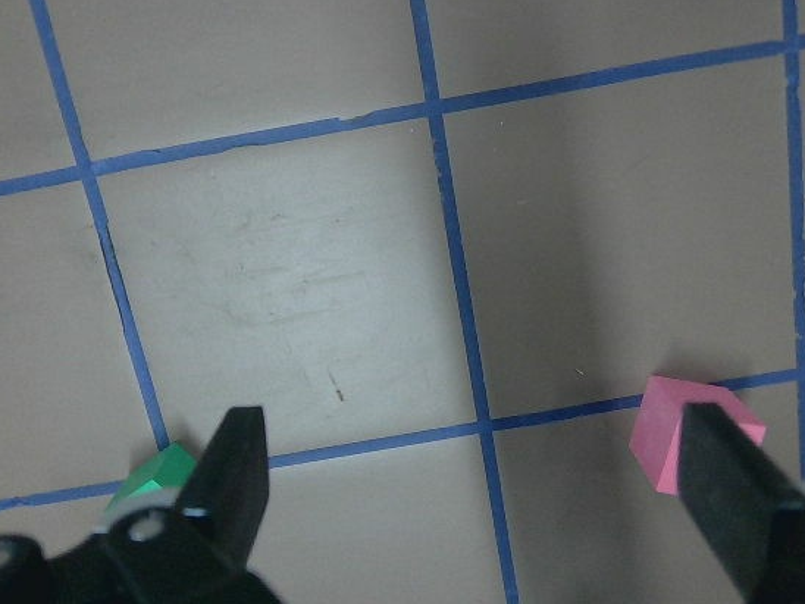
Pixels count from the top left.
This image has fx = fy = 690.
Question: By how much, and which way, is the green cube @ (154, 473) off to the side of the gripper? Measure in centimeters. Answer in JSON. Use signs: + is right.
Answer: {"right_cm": -20.4}

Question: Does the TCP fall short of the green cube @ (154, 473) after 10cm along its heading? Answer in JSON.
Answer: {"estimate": true}

